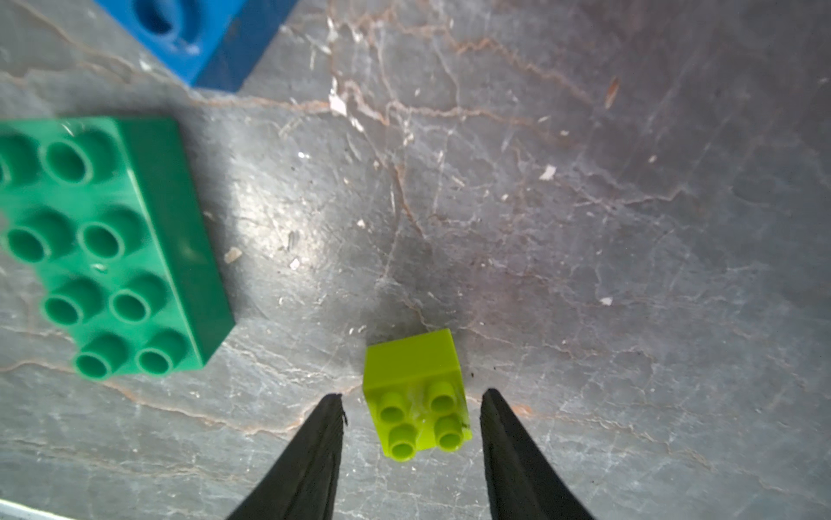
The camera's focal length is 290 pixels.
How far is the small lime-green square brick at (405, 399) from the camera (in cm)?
8.9
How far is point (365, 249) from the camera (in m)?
0.094
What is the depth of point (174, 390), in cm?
11.1
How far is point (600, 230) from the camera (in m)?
0.097
